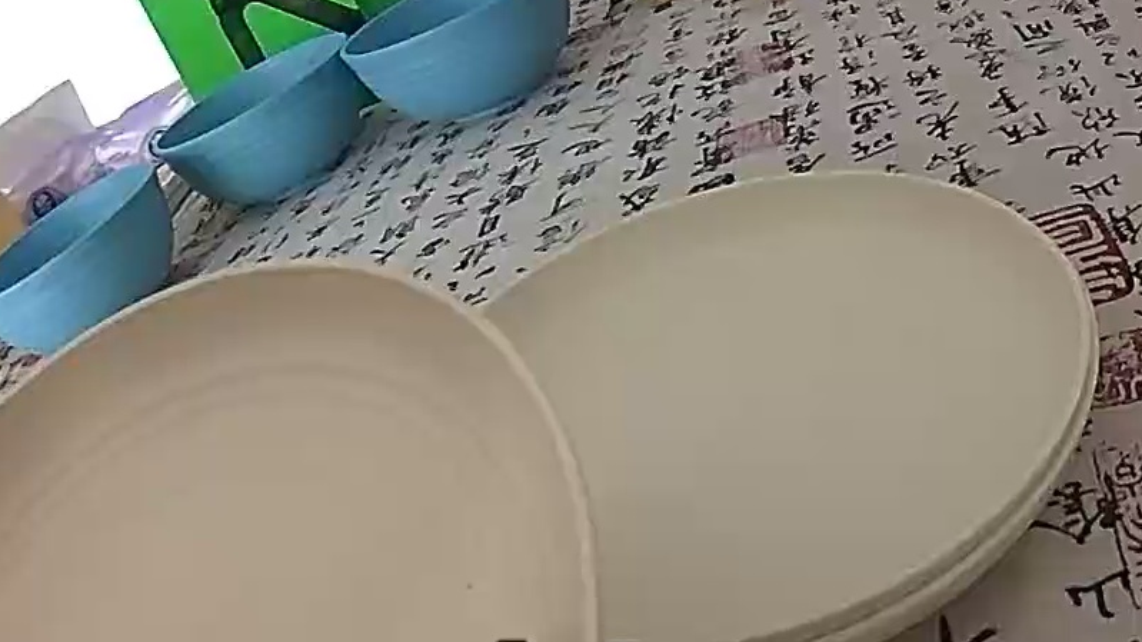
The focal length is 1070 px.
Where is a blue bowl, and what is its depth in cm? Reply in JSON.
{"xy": [475, 40], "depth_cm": 57.0}
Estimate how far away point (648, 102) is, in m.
0.538
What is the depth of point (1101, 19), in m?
0.418
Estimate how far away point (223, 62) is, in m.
0.770
